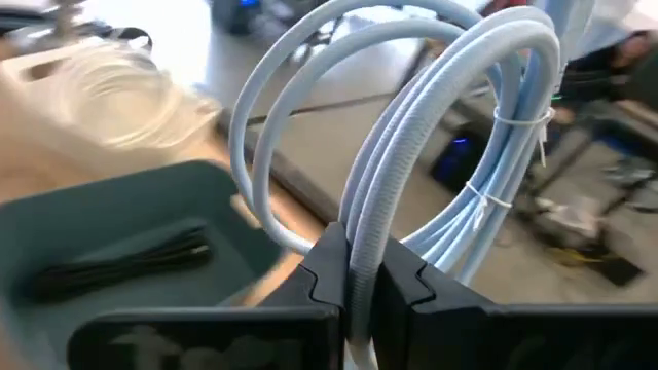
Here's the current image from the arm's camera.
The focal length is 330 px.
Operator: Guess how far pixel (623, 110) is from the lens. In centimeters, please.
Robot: ~244 cm.
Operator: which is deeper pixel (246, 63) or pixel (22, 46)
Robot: Pixel (246, 63).
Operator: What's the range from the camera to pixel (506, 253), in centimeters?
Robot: ~225 cm.
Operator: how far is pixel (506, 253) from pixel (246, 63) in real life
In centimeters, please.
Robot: ~256 cm.
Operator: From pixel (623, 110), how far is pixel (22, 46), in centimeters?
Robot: ~329 cm.
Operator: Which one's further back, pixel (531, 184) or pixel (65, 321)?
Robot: Pixel (531, 184).
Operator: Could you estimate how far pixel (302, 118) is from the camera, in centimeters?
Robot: ~255 cm.
